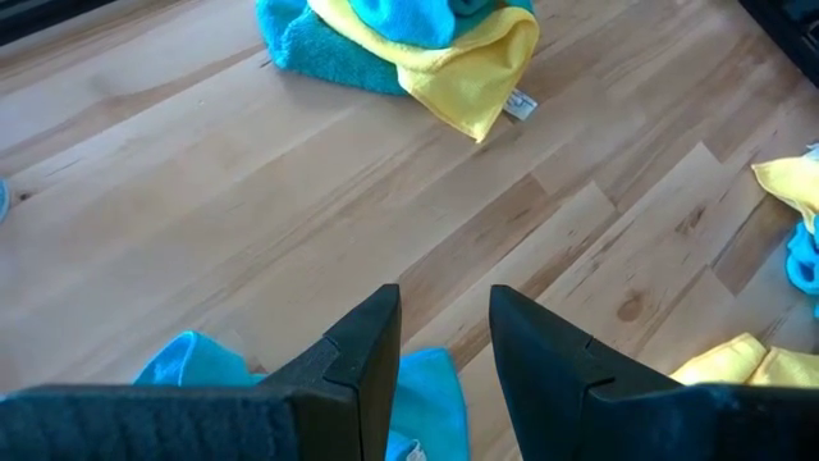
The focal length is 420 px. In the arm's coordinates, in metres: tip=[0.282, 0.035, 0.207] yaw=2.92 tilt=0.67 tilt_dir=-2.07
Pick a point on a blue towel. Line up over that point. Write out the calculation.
Blue towel: at (195, 363)
Where the gripper would land: (364, 340)
Gap right in the picture ≈ -0.105 m
Gap up in the picture ≈ -0.016 m
Picture right, in the arm's axes = (cos(yaw), sin(yaw)) = (cos(2.92), sin(2.92)) = (-0.976, 0.220)
Picture up, in the arm's axes = (-sin(yaw), cos(yaw)) = (-0.220, -0.976)
Move = gap right · picture right + gap up · picture up = -0.105 · (-0.976, 0.220) + (-0.016) · (-0.220, -0.976) = (0.106, -0.007) m
Target = tip + move = (0.282, 0.035) + (0.106, -0.007) = (0.388, 0.028) m
Distance to move = √(0.106² + (-0.007)²) = 0.106 m
Already lined up (within 0.02 m)? 0.106 ≥ 0.02, so no
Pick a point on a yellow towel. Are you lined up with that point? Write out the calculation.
Yellow towel: at (462, 77)
Where the gripper would land: (364, 340)
Gap right in the picture ≈ 0.072 m
Gap up in the picture ≈ 0.215 m
Picture right, in the arm's axes = (cos(yaw), sin(yaw)) = (cos(2.92), sin(2.92)) = (-0.976, 0.220)
Picture up, in the arm's axes = (-sin(yaw), cos(yaw)) = (-0.220, -0.976)
Move = gap right · picture right + gap up · picture up = 0.072 · (-0.976, 0.220) + 0.215 · (-0.220, -0.976) = (-0.118, -0.194) m
Target = tip + move = (0.282, 0.035) + (-0.118, -0.194) = (0.164, -0.159) m
Distance to move = √((-0.118)² + (-0.194)²) = 0.227 m
Lined up (within 0.02 m)? 0.227 ≥ 0.02, so no
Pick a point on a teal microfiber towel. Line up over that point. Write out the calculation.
Teal microfiber towel: at (314, 51)
Where the gripper would land: (364, 340)
Gap right in the picture ≈ -0.053 m
Gap up in the picture ≈ 0.224 m
Picture right, in the arm's axes = (cos(yaw), sin(yaw)) = (cos(2.92), sin(2.92)) = (-0.976, 0.220)
Picture up, in the arm's axes = (-sin(yaw), cos(yaw)) = (-0.220, -0.976)
Move = gap right · picture right + gap up · picture up = -0.053 · (-0.976, 0.220) + 0.224 · (-0.220, -0.976) = (0.002, -0.230) m
Target = tip + move = (0.282, 0.035) + (0.002, -0.230) = (0.284, -0.195) m
Distance to move = √(0.002² + (-0.230)²) = 0.230 m
Already lined up (within 0.02 m)? 0.230 ≥ 0.02, so no
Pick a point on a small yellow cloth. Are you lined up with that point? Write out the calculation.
Small yellow cloth: at (737, 364)
Where the gripper would land: (364, 340)
Gap right in the picture ≈ 0.311 m
Gap up in the picture ≈ -0.019 m
Picture right, in the arm's axes = (cos(yaw), sin(yaw)) = (cos(2.92), sin(2.92)) = (-0.976, 0.220)
Picture up, in the arm's axes = (-sin(yaw), cos(yaw)) = (-0.220, -0.976)
Move = gap right · picture right + gap up · picture up = 0.311 · (-0.976, 0.220) + (-0.019) · (-0.220, -0.976) = (-0.299, 0.087) m
Target = tip + move = (0.282, 0.035) + (-0.299, 0.087) = (-0.017, 0.122) m
Distance to move = √((-0.299)² + 0.087²) = 0.311 m
Lined up (within 0.02 m)? 0.311 ≥ 0.02, so no
